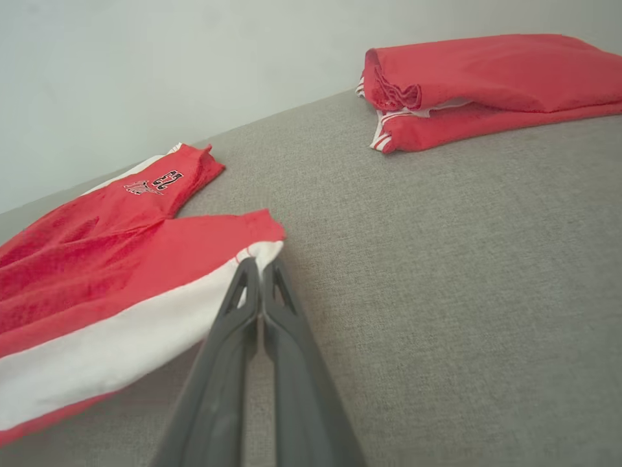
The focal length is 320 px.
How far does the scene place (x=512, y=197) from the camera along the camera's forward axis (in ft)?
0.717

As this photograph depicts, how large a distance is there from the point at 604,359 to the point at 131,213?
345 mm

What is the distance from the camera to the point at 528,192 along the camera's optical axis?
21.9 centimetres

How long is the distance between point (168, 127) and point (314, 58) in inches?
11.93

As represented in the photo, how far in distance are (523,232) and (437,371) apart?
101mm

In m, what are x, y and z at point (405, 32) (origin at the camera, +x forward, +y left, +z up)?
(0.549, -0.151, 0.323)

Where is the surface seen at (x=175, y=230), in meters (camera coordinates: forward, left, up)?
(0.256, 0.113, 0.003)

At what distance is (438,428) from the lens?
139mm

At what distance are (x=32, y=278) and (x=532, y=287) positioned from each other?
35.8 cm

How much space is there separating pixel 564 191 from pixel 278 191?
19.7 cm

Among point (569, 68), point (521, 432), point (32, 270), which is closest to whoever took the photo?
point (521, 432)

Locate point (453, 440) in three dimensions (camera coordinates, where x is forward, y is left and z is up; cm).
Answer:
(13.5, -6.1, -8.9)

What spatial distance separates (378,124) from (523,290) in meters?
0.209

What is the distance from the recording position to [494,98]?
0.261 meters

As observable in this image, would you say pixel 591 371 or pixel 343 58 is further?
pixel 343 58

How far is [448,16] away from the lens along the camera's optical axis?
1.772 feet

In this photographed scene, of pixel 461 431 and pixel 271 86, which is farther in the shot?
pixel 271 86

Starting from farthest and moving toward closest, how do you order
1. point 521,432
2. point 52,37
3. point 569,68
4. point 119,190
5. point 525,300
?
1. point 52,37
2. point 119,190
3. point 569,68
4. point 525,300
5. point 521,432

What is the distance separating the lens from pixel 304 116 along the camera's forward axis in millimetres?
403

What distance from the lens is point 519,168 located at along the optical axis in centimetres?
23.6

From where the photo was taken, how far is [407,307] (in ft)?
0.591

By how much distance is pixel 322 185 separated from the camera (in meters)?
0.270

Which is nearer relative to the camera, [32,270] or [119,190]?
[32,270]
